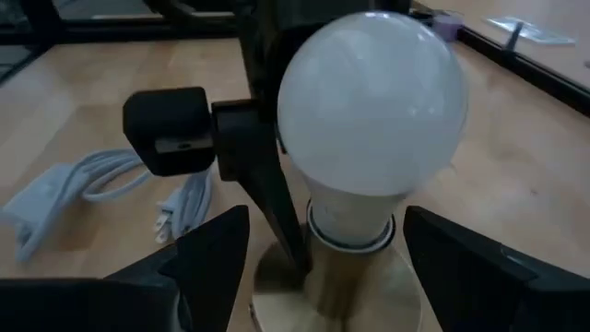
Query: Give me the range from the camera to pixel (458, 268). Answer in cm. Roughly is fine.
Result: ~7 centimetres
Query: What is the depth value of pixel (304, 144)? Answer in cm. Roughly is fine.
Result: ~9 centimetres
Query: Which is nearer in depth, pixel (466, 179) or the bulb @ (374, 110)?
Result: the bulb @ (374, 110)
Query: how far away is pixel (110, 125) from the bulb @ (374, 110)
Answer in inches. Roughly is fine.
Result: ~13 inches
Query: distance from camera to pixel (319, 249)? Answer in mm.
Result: ~130 millimetres
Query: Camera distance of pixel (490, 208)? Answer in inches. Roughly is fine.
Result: ~10 inches
